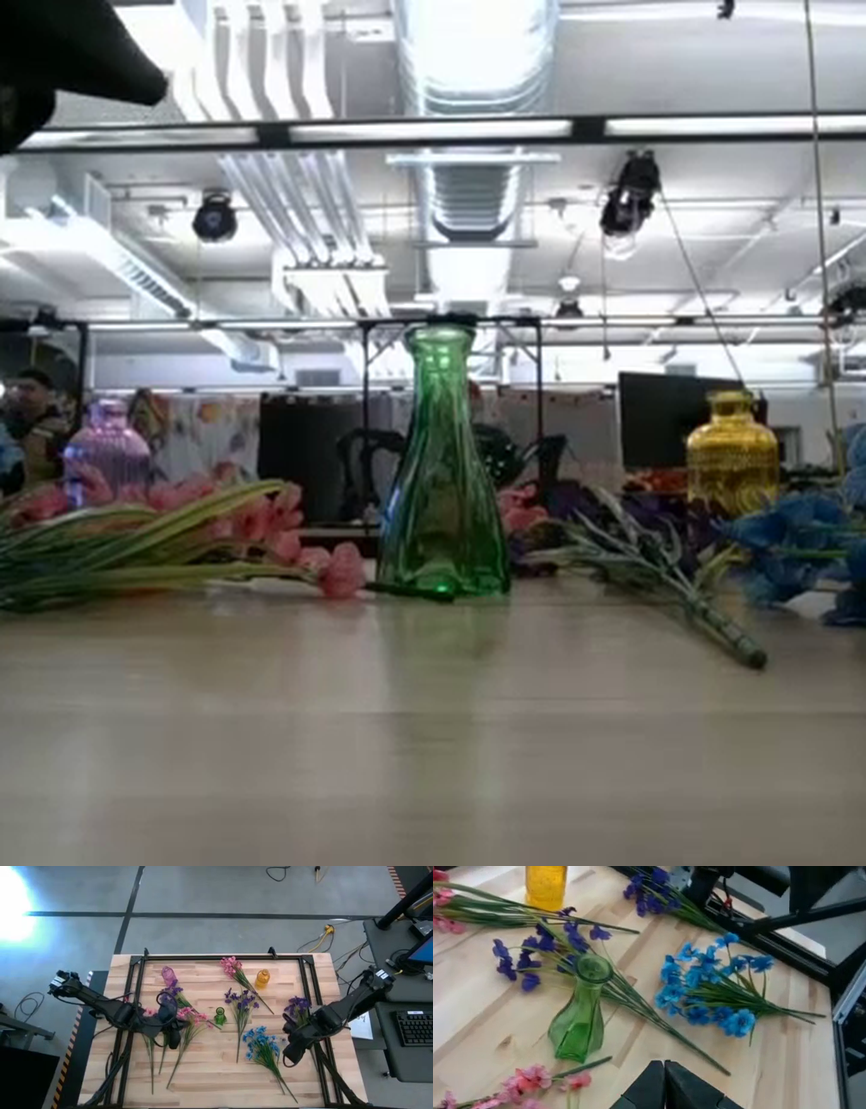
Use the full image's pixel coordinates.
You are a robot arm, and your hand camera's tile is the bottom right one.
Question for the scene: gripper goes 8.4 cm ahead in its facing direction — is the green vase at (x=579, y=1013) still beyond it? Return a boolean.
true
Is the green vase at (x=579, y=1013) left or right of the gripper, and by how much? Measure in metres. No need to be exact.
Maybe 0.07 m left.
